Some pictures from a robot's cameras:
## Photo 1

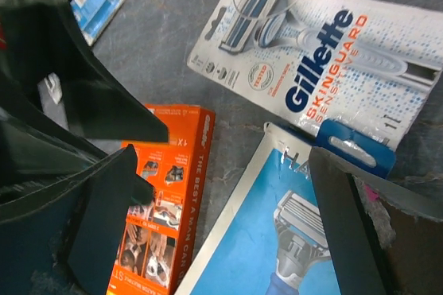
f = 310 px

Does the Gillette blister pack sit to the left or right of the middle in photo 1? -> right
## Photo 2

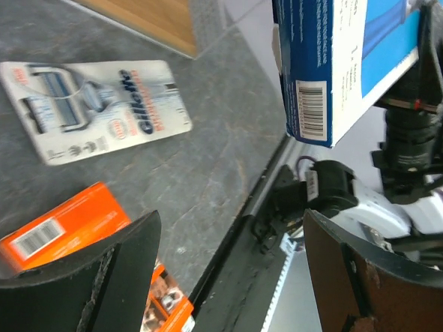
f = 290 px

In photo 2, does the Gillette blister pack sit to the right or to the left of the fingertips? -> left
